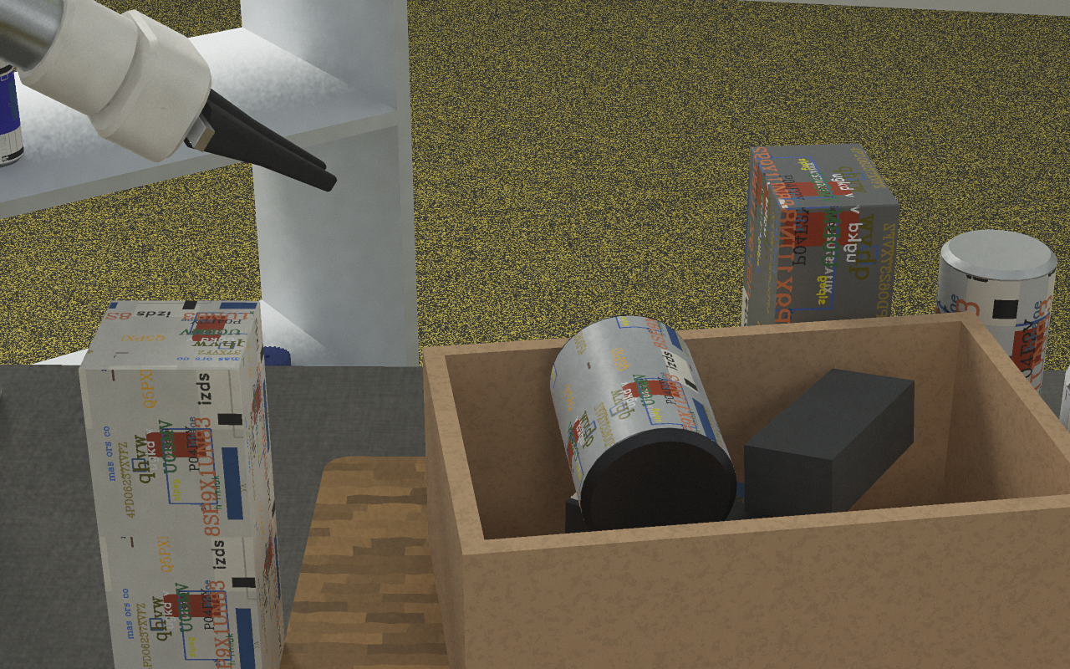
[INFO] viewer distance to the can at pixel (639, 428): 88 centimeters
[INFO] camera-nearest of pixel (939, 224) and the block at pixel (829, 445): the block at pixel (829, 445)
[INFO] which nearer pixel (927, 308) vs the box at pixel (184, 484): the box at pixel (184, 484)
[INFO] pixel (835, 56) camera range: 398 centimeters
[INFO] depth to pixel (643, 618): 86 centimeters
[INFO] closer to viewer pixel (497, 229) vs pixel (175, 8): pixel (497, 229)
